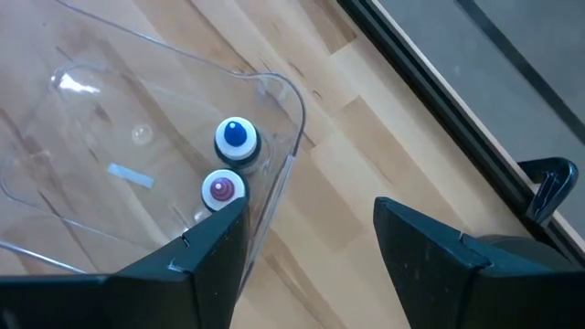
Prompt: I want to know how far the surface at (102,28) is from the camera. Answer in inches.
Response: 11.8 inches

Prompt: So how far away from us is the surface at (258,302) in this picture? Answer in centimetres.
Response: 27.5 centimetres

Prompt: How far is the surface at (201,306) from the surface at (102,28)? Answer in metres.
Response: 0.338 metres

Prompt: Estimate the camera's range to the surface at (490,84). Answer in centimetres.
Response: 137.7 centimetres

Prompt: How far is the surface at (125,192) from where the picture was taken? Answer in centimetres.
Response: 27.6 centimetres

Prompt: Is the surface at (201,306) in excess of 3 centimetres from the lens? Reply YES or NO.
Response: YES

